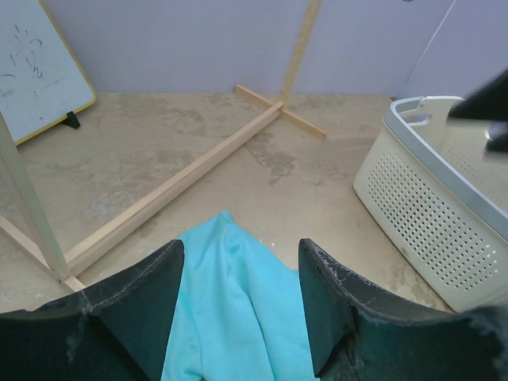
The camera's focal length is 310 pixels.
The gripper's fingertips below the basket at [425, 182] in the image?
Yes.

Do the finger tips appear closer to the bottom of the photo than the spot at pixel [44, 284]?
No.

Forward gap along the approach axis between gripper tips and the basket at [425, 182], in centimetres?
The basket at [425, 182]: 25.6 centimetres.

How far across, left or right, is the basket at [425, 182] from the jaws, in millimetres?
From here, 276 millimetres right.

